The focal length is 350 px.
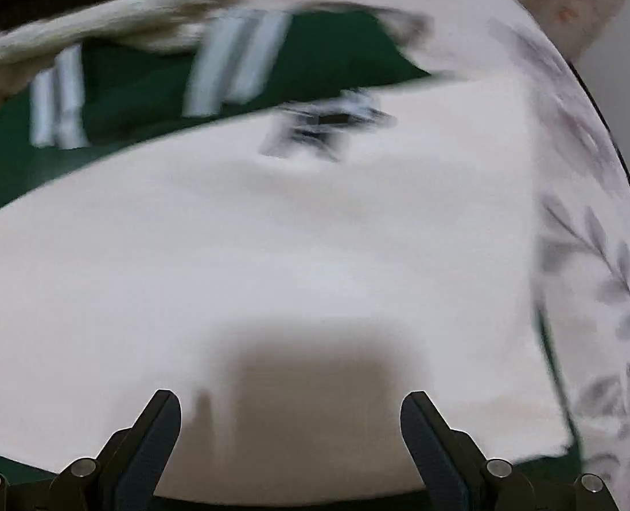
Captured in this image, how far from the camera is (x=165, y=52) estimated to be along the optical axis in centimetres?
26.2

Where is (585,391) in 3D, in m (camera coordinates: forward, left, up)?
(0.235, -0.241, -0.108)

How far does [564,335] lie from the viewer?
0.812 ft

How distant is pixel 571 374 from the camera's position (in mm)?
237

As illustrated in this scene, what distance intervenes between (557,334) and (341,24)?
0.291 m

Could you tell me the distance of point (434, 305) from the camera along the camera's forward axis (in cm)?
21.8

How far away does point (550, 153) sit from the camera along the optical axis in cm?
30.6

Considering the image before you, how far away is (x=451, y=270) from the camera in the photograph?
223 mm

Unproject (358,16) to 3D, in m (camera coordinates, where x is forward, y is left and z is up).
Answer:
(0.223, -0.035, 0.178)

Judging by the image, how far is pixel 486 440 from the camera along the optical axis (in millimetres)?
196

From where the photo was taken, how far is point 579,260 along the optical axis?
0.895 feet

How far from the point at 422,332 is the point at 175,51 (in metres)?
0.297
